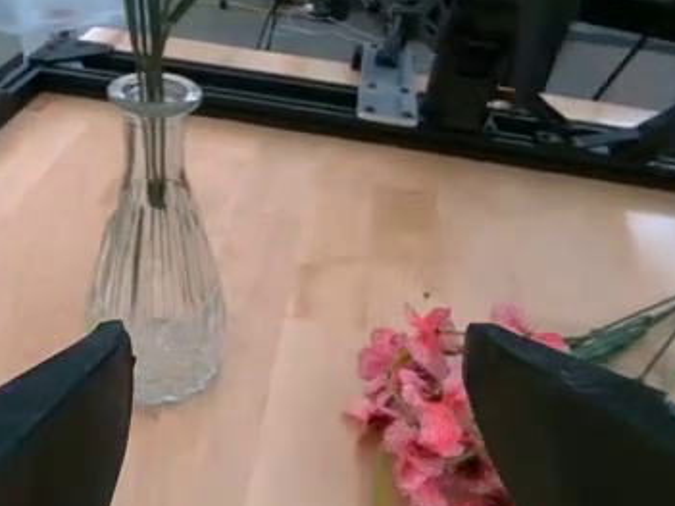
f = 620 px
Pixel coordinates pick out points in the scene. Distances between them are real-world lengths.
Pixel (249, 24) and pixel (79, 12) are 140 cm apart.
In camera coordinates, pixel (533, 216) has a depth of 48 cm.
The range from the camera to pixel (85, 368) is 8 cm.
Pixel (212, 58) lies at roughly 63 cm from the camera.
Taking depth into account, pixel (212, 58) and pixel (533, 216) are 35 cm apart.
